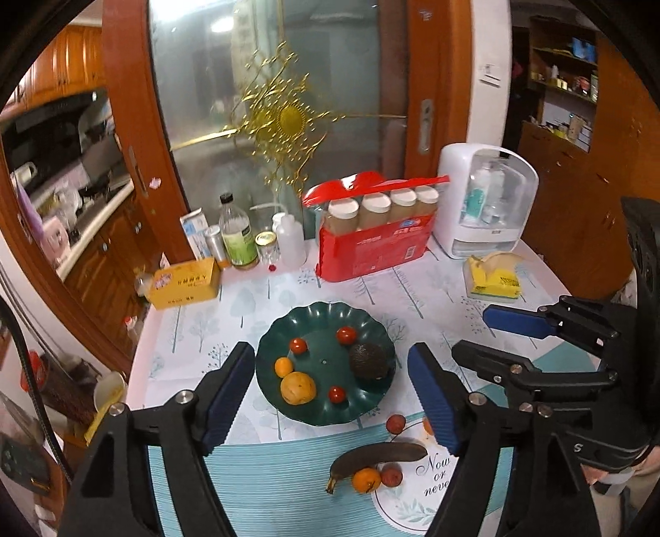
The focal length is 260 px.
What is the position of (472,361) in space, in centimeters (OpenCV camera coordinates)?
(8.2, 5.2, 12.4)

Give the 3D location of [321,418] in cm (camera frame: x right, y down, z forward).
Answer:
(-1.2, 22.4, 33.5)

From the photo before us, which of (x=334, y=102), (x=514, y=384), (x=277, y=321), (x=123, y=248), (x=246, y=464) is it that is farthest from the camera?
(x=123, y=248)

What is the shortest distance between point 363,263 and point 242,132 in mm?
415

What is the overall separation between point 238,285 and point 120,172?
5.943 feet

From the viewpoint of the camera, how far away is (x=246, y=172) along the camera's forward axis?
58.5 cm

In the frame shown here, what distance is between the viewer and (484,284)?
0.485 meters

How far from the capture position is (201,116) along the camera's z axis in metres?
0.456

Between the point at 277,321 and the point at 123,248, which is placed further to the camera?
the point at 123,248

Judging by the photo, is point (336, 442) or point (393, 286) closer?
point (336, 442)

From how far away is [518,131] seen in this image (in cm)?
147.4

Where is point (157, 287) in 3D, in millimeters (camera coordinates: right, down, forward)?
(-418, 41, 517)

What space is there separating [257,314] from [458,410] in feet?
1.608

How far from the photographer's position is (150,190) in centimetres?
50.6

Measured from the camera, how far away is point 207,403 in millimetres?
68

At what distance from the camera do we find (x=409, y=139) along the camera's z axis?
58.7 cm

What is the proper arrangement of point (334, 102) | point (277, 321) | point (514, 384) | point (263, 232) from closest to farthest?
point (514, 384) < point (277, 321) < point (334, 102) < point (263, 232)

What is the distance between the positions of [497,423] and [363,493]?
1.100 feet

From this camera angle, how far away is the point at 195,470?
0.136ft

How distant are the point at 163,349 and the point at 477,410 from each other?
1.864 feet

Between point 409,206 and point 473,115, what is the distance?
0.385 m

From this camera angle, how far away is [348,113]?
0.533 meters

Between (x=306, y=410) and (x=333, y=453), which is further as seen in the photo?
(x=306, y=410)
